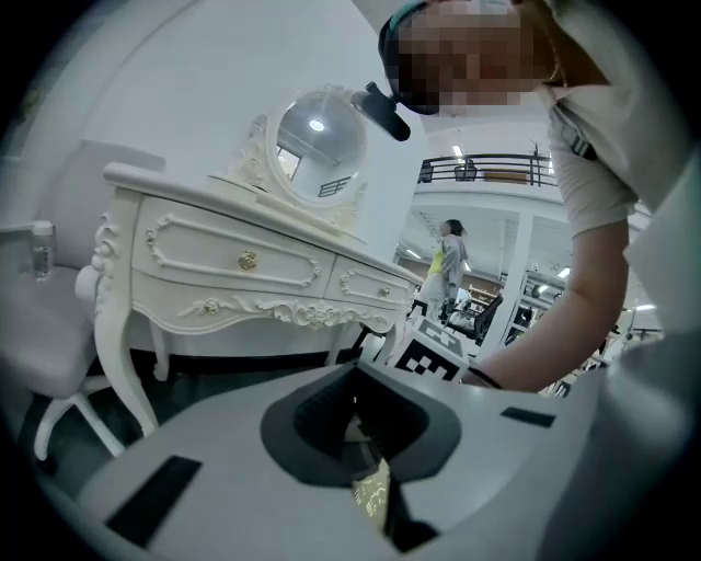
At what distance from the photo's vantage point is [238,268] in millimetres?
253

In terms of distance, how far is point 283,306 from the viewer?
34.6 cm

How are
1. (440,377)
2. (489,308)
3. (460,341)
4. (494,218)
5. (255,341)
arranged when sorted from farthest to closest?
(494,218), (489,308), (255,341), (460,341), (440,377)

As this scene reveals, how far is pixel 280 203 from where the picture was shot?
52.3 centimetres

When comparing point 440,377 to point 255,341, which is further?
point 255,341

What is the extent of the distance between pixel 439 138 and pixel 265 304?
5451 mm

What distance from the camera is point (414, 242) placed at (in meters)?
5.15

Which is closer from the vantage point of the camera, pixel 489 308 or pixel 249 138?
pixel 249 138

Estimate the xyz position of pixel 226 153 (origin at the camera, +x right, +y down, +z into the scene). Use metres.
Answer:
(-0.456, -0.465, 0.435)

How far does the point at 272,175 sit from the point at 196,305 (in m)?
0.57

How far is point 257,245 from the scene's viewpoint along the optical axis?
0.27m

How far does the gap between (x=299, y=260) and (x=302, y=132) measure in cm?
70.4

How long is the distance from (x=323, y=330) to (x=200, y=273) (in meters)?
0.87

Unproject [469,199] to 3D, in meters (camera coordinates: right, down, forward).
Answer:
(2.064, -1.382, 2.330)

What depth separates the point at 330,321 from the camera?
0.45 meters

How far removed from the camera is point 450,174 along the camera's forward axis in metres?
2.82

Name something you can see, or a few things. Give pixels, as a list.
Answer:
- round mirror (319, 137)

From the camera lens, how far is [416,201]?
3.18 meters
